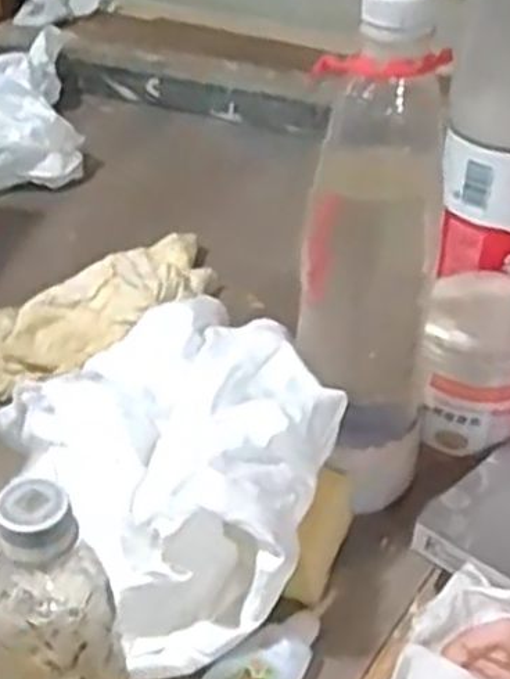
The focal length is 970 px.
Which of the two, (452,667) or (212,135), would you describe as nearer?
(452,667)

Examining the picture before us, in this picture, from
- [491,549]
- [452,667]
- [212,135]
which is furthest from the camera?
[212,135]

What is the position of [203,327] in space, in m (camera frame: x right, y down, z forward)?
(-0.032, -0.006, 0.607)

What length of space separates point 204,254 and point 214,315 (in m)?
0.18

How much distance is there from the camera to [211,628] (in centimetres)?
48.3

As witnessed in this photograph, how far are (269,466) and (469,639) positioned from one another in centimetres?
15.0

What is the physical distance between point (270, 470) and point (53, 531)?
13.3 cm

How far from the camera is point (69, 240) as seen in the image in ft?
2.67

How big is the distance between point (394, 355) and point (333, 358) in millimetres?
32

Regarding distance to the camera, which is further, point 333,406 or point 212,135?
point 212,135

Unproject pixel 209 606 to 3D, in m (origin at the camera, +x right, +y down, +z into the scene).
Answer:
(-0.023, 0.139, 0.495)

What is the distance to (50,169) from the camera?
0.87 metres

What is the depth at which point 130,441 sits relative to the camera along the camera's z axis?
0.49 metres

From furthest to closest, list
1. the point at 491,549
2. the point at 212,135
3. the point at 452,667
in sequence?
the point at 212,135, the point at 491,549, the point at 452,667

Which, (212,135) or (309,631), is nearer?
(309,631)

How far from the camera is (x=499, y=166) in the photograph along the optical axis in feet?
1.96

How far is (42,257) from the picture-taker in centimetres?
80.0

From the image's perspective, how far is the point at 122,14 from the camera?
124.1 centimetres

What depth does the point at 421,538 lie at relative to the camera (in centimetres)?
54.9

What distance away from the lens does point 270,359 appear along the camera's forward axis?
0.53 metres

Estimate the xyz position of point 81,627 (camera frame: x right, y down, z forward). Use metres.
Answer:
(-0.069, 0.115, 0.375)

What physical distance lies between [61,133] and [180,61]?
179 millimetres

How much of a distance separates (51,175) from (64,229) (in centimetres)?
7.9
